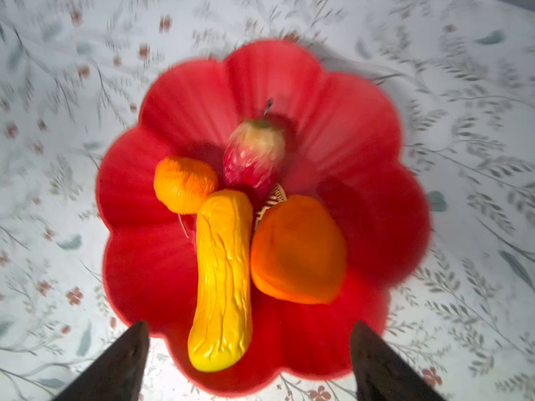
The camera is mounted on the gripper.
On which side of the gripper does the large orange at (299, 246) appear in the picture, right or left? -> Right.
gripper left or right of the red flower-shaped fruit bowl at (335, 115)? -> Left.
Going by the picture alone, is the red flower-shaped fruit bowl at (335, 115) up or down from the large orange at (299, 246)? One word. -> Up.
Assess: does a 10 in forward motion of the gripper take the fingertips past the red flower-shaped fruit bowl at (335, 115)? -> Yep.
